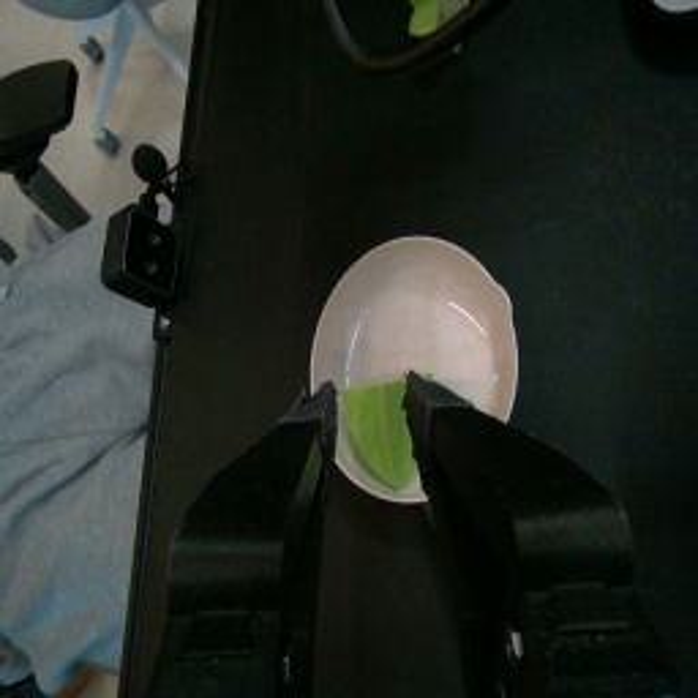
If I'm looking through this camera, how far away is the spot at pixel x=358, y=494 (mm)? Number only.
257
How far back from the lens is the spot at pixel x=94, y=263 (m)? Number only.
0.447
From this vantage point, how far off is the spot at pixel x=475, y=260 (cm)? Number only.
24.1
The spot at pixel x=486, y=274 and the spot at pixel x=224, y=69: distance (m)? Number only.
0.287
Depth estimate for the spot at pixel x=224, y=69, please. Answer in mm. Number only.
385
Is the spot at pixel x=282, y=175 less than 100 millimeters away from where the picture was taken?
no
